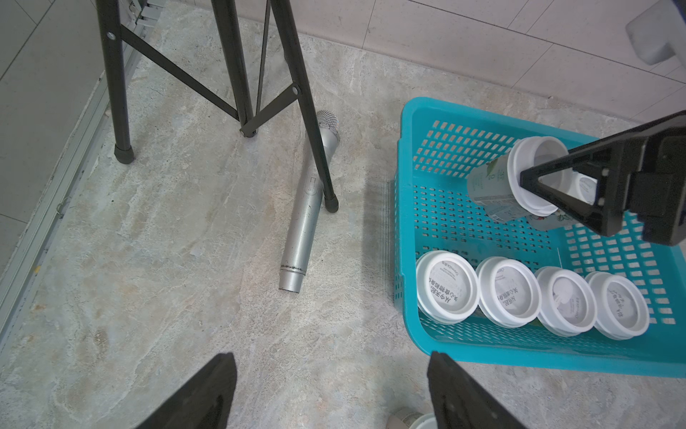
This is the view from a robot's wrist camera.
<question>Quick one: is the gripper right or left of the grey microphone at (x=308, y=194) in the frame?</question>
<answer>right</answer>
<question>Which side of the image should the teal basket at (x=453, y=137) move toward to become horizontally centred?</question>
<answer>left</answer>
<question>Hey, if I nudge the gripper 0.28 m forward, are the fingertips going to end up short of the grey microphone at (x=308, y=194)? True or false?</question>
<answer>false</answer>
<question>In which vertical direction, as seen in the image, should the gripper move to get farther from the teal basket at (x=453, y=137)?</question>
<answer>down</answer>
